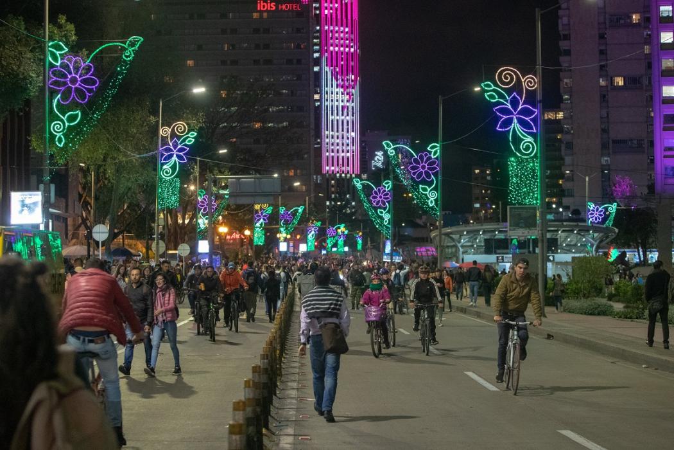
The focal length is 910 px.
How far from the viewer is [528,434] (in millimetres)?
9492

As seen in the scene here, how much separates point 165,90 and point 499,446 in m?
38.3

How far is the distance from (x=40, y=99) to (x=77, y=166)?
7.38m

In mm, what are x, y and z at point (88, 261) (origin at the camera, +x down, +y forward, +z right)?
(364, 8984, -2450)

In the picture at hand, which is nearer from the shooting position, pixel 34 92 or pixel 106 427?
pixel 106 427

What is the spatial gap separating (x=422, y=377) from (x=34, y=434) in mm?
12042

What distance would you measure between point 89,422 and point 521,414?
8571 mm

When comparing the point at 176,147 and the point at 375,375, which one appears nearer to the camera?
the point at 375,375

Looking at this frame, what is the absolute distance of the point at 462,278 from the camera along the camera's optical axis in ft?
137

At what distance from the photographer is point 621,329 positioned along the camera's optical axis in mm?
23625

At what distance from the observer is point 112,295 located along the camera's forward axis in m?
8.70

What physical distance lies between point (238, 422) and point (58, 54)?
21745 millimetres

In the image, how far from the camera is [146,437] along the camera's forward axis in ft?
30.4

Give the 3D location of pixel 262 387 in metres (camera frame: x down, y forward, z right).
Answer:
(1.64, 9.23, -0.75)

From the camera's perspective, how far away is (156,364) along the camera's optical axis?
53.2 ft

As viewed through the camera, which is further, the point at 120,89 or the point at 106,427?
the point at 120,89

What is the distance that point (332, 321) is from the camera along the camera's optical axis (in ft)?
34.9

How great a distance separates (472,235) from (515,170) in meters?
27.4

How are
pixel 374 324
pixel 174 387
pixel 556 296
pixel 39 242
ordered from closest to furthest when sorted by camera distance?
1. pixel 174 387
2. pixel 374 324
3. pixel 39 242
4. pixel 556 296

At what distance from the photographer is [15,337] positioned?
9.70 ft

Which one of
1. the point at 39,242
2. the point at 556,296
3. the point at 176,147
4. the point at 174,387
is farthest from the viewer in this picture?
the point at 176,147

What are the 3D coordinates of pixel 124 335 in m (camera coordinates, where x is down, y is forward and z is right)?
(1.04, 8.55, -1.99)

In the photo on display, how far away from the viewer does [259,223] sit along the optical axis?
78.4m
